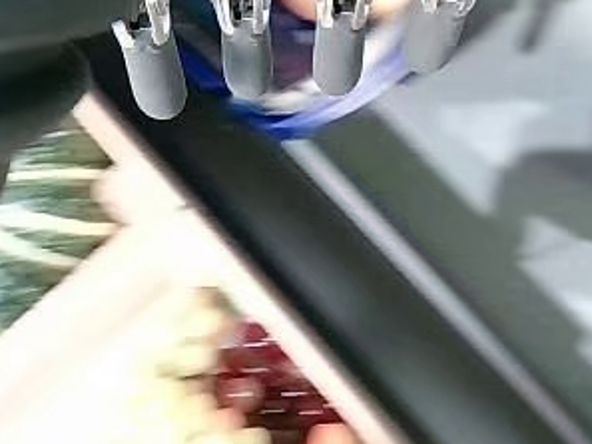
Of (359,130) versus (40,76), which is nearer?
(40,76)

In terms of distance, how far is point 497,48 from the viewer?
718 millimetres

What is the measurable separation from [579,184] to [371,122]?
0.257 metres

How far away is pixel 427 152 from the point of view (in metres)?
0.798

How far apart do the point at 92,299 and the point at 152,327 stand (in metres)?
0.059

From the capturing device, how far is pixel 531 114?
0.725 meters

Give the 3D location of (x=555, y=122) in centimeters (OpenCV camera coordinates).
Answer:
(28.7, -11.1, 71.5)

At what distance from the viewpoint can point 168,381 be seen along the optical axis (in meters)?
0.435

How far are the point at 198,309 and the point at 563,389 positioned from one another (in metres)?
0.572

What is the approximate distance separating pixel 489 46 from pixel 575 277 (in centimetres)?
29.0

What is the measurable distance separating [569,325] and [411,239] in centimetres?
21.7

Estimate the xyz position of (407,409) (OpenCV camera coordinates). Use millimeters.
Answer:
(67, 114, 385)

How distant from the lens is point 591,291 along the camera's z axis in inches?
29.82

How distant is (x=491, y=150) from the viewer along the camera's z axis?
2.487ft

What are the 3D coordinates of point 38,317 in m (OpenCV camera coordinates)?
(-0.162, 0.060, 0.393)

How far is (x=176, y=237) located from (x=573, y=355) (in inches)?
23.90

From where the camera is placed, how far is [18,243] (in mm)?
387

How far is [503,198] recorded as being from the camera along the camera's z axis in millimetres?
770

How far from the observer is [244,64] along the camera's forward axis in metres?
0.172
